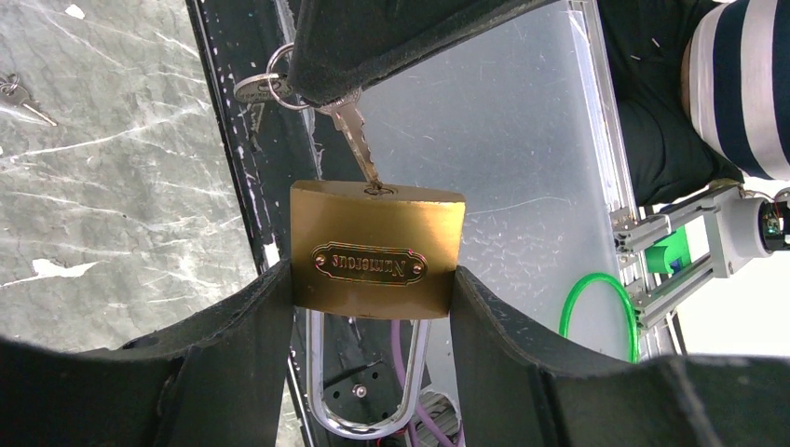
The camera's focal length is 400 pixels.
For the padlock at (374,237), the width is 5.5 centimetres.
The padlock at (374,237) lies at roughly 12.9 centimetres from the camera.
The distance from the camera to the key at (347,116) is 12.3 centimetres.
